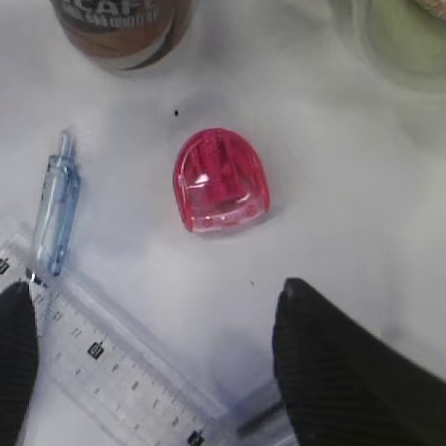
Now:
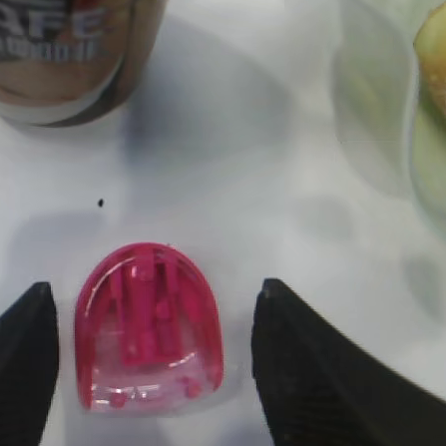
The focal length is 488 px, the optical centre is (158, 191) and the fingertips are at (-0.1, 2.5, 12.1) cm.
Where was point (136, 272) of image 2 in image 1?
[206, 148]
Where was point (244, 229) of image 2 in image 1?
[274, 109]
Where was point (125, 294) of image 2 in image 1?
[201, 162]
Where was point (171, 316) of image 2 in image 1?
[232, 172]
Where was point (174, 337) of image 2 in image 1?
[236, 184]
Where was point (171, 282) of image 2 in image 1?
[229, 151]
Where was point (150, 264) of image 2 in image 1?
[213, 142]
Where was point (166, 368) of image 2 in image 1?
[234, 203]
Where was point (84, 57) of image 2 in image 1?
[152, 19]
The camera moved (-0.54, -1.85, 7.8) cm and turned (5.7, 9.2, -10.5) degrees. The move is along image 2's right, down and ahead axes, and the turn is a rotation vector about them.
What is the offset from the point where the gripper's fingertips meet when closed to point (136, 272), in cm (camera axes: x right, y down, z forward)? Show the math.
Same point in image 1: (206, 148)
Lens distortion: small
With the camera's turn undone = (206, 148) rotated by (-5.7, -9.2, 10.5) degrees = (130, 199)
Parallax in y = 199 - 272 = -73 px
Pixels from centre = 199 - 191 = 8 px
Depth = (focal length * move down - pixels from centre * move ahead) / parallax = (488 * (-1.85) - 8 * 7.8) / (-73) = (-902.8 - 62.4) / (-73) = -965.2 / (-73) = 13.2 cm
Right of the camera = (x - centre x) * depth / focal length = (136 - 158) * 13.2 / 488 = -0.6 cm
Down from the camera = (y - centre y) * depth / focal length = (272 - 191) * 13.2 / 488 = 2.2 cm
From the fingertips = (right, down, depth) - fingertips = (-0.6, 2.2, 13.2) - (-0.1, 2.5, 12.1) = (-0.5, -0.3, 1.1) cm
Would closing now pinch that exact spot? maybe
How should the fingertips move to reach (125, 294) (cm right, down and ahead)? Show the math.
Same point in image 1: (201, 162)
Lens distortion: small
With the camera's turn undone = (201, 162) rotated by (-5.7, -9.2, 10.5) degrees = (123, 212)
Parallax in y = 212 - 294 = -82 px
Pixels from centre = 212 - 191 = 21 px
Depth = (focal length * move down - pixels from centre * move ahead) / parallax = (488 * (-1.85) - 21 * 7.8) / (-82) = (-902.8 - 163.8) / (-82) = -1066.6 / (-82) = 13.0 cm
Right of the camera = (x - centre x) * depth / focal length = (125 - 158) * 13.0 / 488 = -0.9 cm
Down from the camera = (y - centre y) * depth / focal length = (294 - 191) * 13.0 / 488 = 2.7 cm
From the fingertips = (right, down, depth) - fingertips = (-0.9, 2.7, 13.0) - (-0.1, 2.5, 12.1) = (-0.8, 0.2, 0.9) cm
Would closing now pinch that exact spot? maybe
